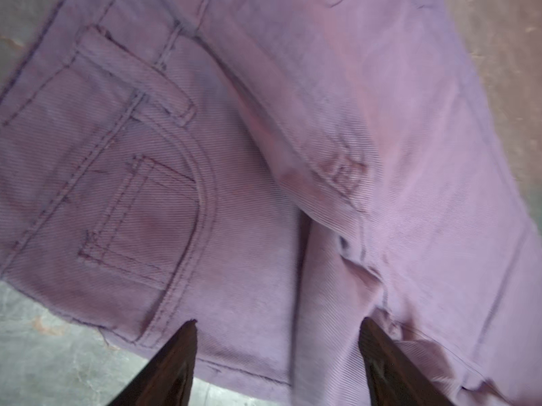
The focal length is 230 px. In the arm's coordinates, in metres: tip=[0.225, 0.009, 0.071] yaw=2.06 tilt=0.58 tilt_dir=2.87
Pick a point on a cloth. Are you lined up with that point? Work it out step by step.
Cloth: at (241, 165)
Going straight down, the gripper lands at: (237, 279)
Error right in the picture ≈ 0.004 m
Error up in the picture ≈ 0.069 m
Picture right, in the arm's axes = (cos(yaw), sin(yaw)) = (cos(2.06), sin(2.06)) = (-0.470, 0.883)
Picture up, in the arm's axes = (-sin(yaw), cos(yaw)) = (-0.883, -0.470)
Move = error right * picture right + error up * picture up = 0.004 * (-0.470, 0.883) + 0.069 * (-0.883, -0.470) = (-0.063, -0.029) m
Goal = tip + move = (0.225, 0.009) + (-0.063, -0.029) = (0.162, -0.020) m
Length of the move = sqrt((-0.063)^2 + (-0.029)^2) = 0.069 m
Lined up (within 0.02 m)? 0.069 >= 0.02, so no
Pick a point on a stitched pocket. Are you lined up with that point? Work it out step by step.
Stitched pocket: at (140, 237)
Going straight down, the gripper lands at: (237, 279)
Error right in the picture ≈ -0.054 m
Error up in the picture ≈ 0.030 m
Picture right, in the arm's axes = (cos(yaw), sin(yaw)) = (cos(2.06), sin(2.06)) = (-0.470, 0.883)
Picture up, in the arm's axes = (-sin(yaw), cos(yaw)) = (-0.883, -0.470)
Move = error right * picture right + error up * picture up = -0.054 * (-0.470, 0.883) + 0.030 * (-0.883, -0.470) = (-0.001, -0.062) m
Goal = tip + move = (0.225, 0.009) + (-0.001, -0.062) = (0.224, -0.053) m
Length of the move = sqrt((-0.001)^2 + (-0.062)^2) = 0.062 m
Lined up (within 0.02 m)? 0.062 >= 0.02, so no
